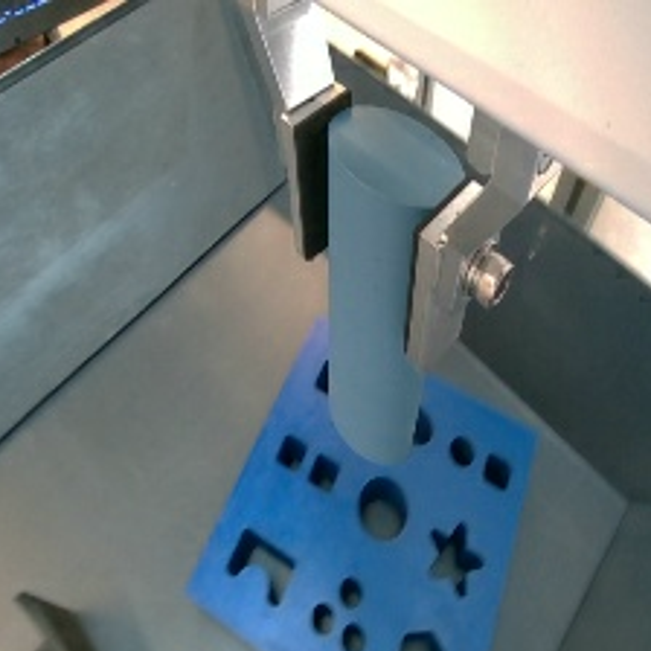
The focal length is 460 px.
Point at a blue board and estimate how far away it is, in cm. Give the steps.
Location: (376, 588)
Opposite edges: (242, 476), (499, 605)
Span in the image = √((499 - 242)² + (605 - 476)²) = 288 px
Real span ≈ 22.8 cm
Depth = focal length × real span / span in the image = 460 × 22.8 / 288 = 36.4 cm
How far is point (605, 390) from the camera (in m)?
0.415
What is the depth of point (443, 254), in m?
0.109
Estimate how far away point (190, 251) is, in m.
0.544
